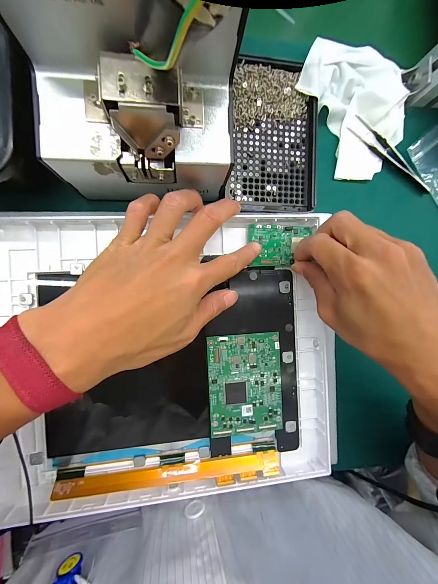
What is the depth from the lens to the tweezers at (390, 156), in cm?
26.9
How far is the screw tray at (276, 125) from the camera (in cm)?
24.0
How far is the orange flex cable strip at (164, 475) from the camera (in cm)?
22.9
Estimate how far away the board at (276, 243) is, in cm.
24.3
